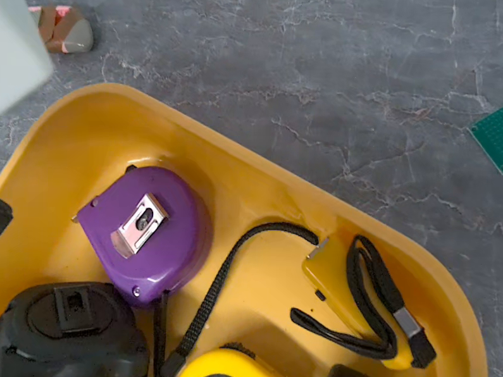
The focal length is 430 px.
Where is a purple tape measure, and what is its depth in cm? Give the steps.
Position in the image: (147, 226)
Opposite edges: (109, 186), (188, 279)
Size in the image = sqrt((188 - 109)^2 + (279 - 186)^2) = 122 px
Actual size: about 7.0 cm
Depth = focal length * actual size / size in the image = 430 * 7.0 / 122 = 24.7 cm
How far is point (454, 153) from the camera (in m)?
0.235
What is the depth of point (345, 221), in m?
0.183
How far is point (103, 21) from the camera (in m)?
0.328
